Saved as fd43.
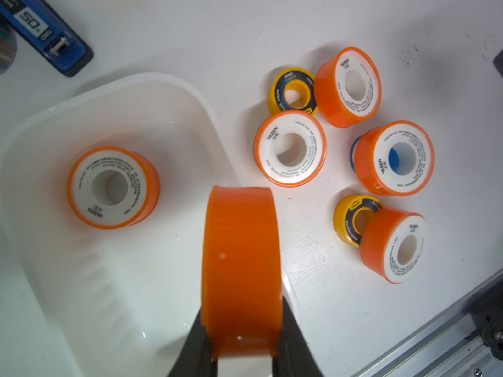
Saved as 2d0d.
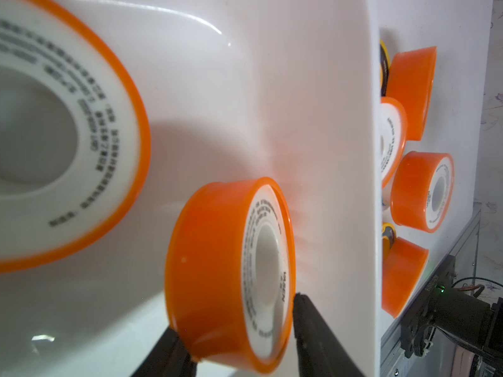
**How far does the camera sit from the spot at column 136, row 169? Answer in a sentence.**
The distance between the camera and the spot at column 136, row 169 comes out to 71 millimetres.

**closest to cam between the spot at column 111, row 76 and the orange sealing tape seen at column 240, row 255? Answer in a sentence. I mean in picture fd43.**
When the spot at column 111, row 76 and the orange sealing tape seen at column 240, row 255 are compared by distance to the camera, the closer is the orange sealing tape seen at column 240, row 255.

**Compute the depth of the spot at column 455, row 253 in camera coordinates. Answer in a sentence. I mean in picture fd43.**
By my estimate, the spot at column 455, row 253 is 261 millimetres from the camera.

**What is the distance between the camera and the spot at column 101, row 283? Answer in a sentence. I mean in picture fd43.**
The distance between the lens and the spot at column 101, row 283 is 199 millimetres.

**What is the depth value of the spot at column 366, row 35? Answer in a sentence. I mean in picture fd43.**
Measured from the camera, the spot at column 366, row 35 is 251 millimetres away.

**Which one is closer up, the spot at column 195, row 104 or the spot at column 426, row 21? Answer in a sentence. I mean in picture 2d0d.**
Looking at the spot at column 195, row 104 and the spot at column 426, row 21, the camera sits closer to the spot at column 195, row 104.

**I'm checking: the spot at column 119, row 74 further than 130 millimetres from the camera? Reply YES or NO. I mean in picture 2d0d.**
NO.

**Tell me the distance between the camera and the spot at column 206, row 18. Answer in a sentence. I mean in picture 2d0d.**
The range from the camera to the spot at column 206, row 18 is 99 millimetres.

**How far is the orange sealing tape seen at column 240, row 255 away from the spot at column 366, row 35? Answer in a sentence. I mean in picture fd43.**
The orange sealing tape seen at column 240, row 255 and the spot at column 366, row 35 sit about 301 millimetres from each other.

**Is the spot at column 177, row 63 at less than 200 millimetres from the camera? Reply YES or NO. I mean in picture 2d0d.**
YES.

